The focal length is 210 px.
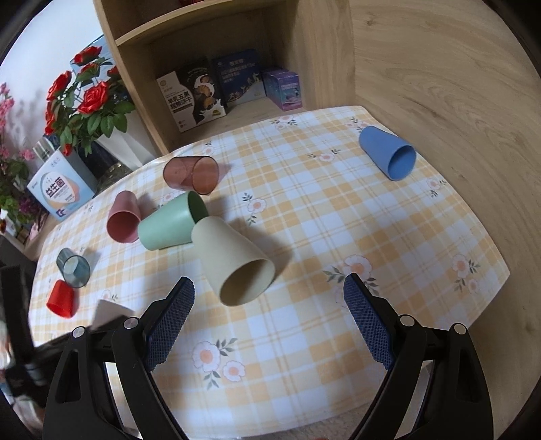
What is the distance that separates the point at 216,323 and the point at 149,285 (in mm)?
132

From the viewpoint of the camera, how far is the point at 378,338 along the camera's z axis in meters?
0.069

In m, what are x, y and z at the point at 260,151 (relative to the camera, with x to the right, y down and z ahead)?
(-0.014, -0.156, 0.424)

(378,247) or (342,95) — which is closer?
(378,247)

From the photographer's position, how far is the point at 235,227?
0.315 meters

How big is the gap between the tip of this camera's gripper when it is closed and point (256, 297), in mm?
127

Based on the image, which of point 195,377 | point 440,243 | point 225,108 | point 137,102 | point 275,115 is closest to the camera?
point 195,377

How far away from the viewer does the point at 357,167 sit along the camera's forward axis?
0.346 meters

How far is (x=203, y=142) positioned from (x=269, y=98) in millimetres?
360

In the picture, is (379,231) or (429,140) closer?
(379,231)

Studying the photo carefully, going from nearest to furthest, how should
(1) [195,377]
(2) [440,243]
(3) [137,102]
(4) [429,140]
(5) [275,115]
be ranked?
(1) [195,377], (2) [440,243], (4) [429,140], (3) [137,102], (5) [275,115]

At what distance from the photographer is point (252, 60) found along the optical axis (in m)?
0.564

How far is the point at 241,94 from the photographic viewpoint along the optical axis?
65.6 centimetres

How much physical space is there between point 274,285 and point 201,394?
0.556 ft

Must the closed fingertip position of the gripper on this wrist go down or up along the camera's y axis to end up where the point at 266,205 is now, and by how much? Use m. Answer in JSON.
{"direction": "up", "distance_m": 0.067}

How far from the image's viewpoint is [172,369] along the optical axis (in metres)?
0.200

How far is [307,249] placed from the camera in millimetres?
270

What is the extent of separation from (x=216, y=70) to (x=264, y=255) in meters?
0.674

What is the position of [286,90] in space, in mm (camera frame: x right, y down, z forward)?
(59, -397, 523)

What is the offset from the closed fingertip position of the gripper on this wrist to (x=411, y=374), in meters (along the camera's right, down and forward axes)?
(0.046, 0.012, -0.087)

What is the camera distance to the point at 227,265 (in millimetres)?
201

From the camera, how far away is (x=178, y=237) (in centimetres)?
27.9

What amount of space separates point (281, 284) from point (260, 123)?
1.396 ft

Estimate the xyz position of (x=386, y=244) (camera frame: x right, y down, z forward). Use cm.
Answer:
(16.3, 2.6, 25.0)

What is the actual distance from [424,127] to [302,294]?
15.60 inches

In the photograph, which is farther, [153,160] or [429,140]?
[153,160]

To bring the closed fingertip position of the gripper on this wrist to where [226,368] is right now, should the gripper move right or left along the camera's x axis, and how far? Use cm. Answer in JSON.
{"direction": "left", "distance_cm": 4.7}
